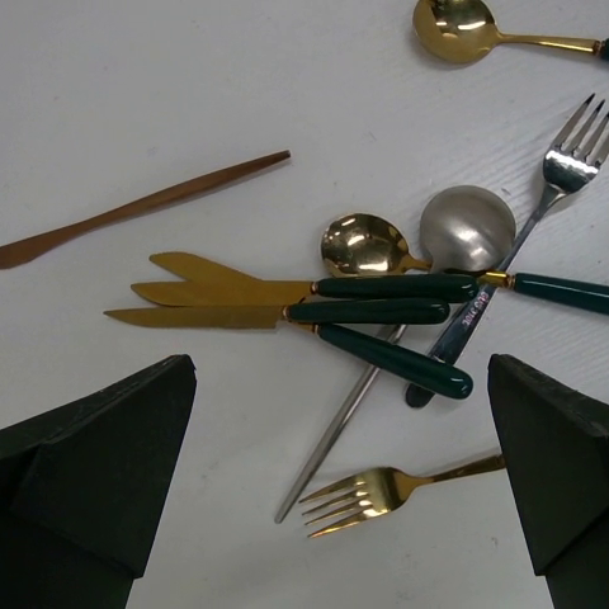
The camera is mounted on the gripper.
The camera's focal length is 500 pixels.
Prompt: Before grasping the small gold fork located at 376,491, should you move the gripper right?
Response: Yes.

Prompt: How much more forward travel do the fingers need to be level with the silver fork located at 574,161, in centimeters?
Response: 13.1 cm.

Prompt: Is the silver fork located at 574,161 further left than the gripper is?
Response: No.

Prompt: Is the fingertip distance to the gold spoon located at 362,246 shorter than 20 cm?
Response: Yes.

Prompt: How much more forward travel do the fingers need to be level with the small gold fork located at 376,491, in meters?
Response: 0.008 m.

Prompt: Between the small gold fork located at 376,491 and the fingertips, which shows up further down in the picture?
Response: The small gold fork located at 376,491.

